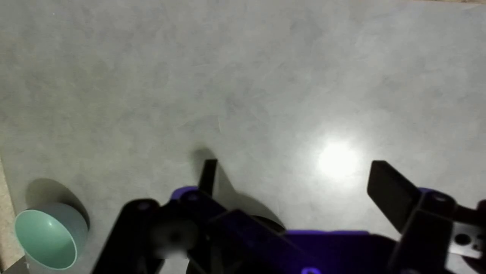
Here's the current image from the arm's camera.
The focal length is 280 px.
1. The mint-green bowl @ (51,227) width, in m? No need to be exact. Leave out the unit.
0.14
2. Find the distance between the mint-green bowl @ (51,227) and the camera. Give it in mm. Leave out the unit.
624
